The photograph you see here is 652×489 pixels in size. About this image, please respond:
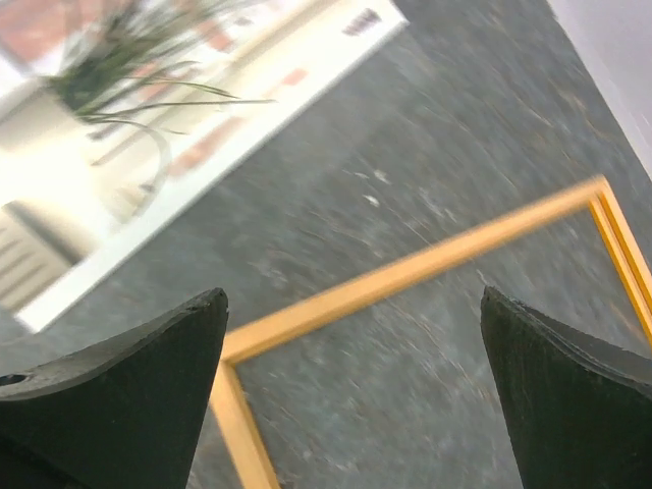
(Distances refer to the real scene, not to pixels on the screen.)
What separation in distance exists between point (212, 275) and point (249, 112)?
0.419 feet

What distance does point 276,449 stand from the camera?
297 mm

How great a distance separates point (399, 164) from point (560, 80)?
25.3 cm

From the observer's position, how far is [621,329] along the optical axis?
1.395ft

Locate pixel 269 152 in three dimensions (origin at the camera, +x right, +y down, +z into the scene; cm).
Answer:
(-4.3, -7.1, 34.5)

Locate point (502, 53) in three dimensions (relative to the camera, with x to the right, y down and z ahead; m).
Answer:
(0.190, -0.205, 0.459)

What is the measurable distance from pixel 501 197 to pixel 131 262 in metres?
0.32

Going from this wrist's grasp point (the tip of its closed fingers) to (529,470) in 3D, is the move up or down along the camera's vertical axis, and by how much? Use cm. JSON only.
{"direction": "down", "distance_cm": 3.8}

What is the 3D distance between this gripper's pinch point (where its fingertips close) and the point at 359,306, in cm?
19.3

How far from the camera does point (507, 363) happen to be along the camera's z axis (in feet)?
0.39

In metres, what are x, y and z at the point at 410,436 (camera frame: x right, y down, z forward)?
(0.064, 0.146, 0.328)

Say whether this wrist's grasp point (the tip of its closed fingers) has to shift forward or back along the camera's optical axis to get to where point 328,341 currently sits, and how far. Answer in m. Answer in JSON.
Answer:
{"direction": "forward", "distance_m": 0.176}

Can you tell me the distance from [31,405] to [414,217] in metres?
0.34

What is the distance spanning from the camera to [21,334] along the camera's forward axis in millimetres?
268

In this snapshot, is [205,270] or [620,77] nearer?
[205,270]

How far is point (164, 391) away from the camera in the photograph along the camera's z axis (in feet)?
0.34

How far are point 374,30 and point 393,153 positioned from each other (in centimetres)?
11.9

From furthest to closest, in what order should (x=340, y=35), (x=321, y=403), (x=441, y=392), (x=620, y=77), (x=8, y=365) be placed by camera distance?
1. (x=620, y=77)
2. (x=340, y=35)
3. (x=441, y=392)
4. (x=321, y=403)
5. (x=8, y=365)

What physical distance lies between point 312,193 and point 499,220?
169 mm

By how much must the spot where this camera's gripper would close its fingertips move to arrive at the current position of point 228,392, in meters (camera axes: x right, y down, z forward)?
(-0.069, 0.075, 0.130)

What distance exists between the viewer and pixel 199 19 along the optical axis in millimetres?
338

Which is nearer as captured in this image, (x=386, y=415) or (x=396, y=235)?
(x=386, y=415)

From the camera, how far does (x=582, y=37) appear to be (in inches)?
19.92

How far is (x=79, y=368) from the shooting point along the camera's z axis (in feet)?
0.28

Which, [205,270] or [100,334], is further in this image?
[205,270]

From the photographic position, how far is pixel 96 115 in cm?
30.2

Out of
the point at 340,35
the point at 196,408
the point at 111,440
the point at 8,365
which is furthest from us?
the point at 340,35
